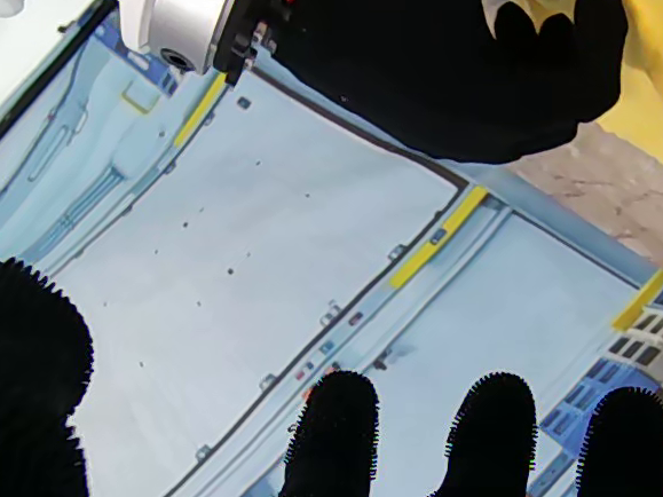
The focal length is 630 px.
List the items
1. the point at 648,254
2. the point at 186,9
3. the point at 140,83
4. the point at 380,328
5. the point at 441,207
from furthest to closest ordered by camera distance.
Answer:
1. the point at 140,83
2. the point at 441,207
3. the point at 380,328
4. the point at 648,254
5. the point at 186,9

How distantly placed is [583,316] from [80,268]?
73.1 centimetres

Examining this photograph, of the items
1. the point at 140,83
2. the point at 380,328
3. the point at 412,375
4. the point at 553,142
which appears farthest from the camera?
the point at 140,83

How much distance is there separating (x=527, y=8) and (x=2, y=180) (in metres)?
1.102

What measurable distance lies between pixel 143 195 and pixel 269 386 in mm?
470

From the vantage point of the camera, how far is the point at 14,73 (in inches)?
49.11

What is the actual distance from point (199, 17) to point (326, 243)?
1.625 feet

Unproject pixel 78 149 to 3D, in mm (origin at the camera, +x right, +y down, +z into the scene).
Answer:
(-415, -158, 1159)

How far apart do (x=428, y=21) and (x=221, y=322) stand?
0.542 m

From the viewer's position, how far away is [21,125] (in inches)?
47.91

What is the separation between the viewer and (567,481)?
0.440 metres

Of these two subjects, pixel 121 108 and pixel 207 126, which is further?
pixel 121 108

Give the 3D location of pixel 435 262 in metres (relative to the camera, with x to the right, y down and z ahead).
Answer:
(0.107, 0.015, 0.631)

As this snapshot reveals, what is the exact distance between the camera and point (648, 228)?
456mm

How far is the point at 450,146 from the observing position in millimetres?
270

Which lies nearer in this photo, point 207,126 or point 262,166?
point 262,166

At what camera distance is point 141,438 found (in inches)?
27.44

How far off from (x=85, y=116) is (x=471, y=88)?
3.401ft

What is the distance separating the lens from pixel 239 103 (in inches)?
39.97

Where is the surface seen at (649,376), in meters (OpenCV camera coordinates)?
(0.253, 0.100, 0.459)

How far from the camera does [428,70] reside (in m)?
0.254

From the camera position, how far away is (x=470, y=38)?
252 millimetres

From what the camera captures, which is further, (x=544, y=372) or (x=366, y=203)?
(x=366, y=203)
